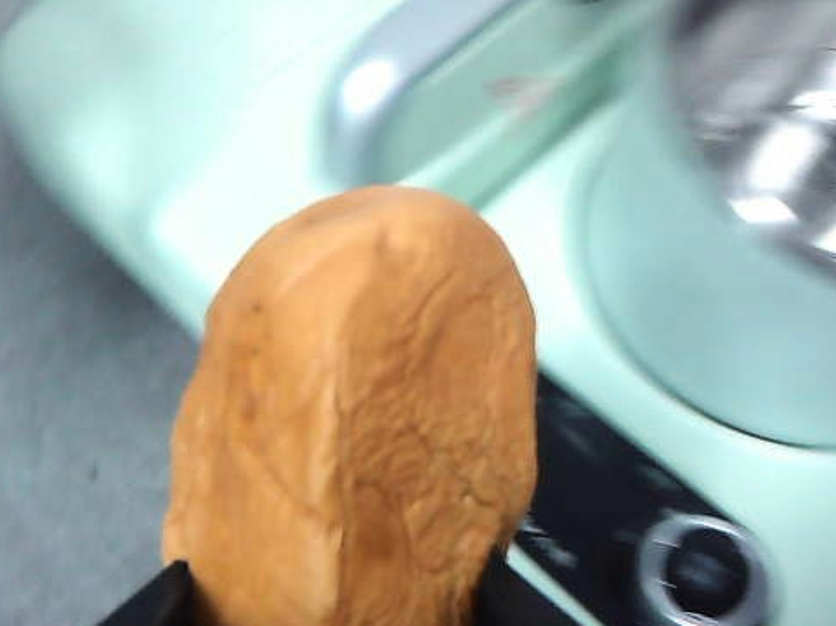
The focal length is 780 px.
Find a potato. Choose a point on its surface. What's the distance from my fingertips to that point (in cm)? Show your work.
Where the fingertips would meet: at (335, 585), depth ≈ 12.3 cm
Potato: at (356, 425), depth ≈ 9.8 cm
Ahead = object depth − fingertip depth = 9.8 − 12.3 = -2.5 cm
Right of the fingertips ≈ 0.2 cm
Down from the fingertips ≈ -2.6 cm
Total distance = √(ahead² + right² + down²) = √((-2.5)² + 0.2² + (-2.6)²) = 3.6 cm
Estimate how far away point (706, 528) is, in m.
0.22
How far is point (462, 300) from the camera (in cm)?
10.6
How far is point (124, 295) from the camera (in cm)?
34.9
